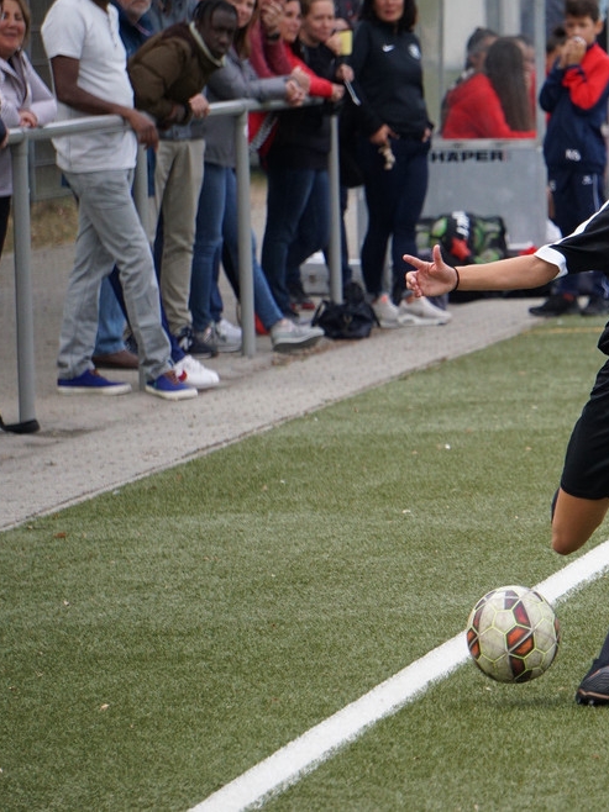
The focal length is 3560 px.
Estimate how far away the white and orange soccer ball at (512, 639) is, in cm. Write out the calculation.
Edges: (512, 584), (512, 683)
Physical size ≈ 27.0 cm
Apparent size = 683 − 584 = 99 px
Depth = focal length × physical size ÷ apparent size = 3560 × 27.0 ÷ 99 = 970.9 cm
